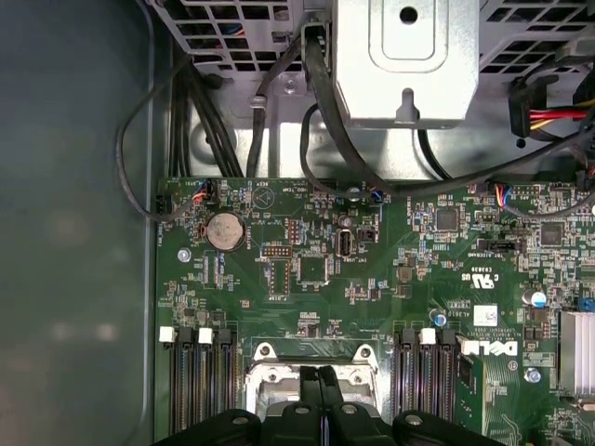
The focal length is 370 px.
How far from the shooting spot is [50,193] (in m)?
0.12

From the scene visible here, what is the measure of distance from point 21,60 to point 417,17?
0.13 metres

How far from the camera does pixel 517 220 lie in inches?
8.00

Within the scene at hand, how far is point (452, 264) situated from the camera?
8.02 inches

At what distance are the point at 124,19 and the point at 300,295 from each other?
16.3cm

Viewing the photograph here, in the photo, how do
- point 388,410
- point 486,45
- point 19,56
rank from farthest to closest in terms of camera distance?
point 388,410, point 486,45, point 19,56

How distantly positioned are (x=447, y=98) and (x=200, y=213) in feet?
0.46

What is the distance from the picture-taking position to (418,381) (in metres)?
0.20

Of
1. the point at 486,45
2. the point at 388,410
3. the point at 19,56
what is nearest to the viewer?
the point at 19,56

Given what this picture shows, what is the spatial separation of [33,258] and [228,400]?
13.1 cm

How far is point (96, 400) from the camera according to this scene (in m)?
0.15

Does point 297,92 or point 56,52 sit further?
point 297,92

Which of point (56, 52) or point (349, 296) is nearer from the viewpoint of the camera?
point (56, 52)

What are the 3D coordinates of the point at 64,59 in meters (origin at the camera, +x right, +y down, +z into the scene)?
(-0.084, -0.060, 0.130)

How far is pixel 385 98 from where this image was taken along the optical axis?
0.406ft

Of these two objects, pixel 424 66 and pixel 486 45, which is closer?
pixel 424 66

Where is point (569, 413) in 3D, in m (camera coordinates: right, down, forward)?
(0.150, 0.103, 0.201)

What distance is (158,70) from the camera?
0.668ft

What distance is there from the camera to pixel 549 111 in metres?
0.16

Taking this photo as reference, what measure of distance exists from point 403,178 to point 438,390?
0.395ft

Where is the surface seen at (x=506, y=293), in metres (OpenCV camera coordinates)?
(0.116, 0.037, 0.203)

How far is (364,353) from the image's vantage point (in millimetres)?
204

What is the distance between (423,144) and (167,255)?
0.16 meters
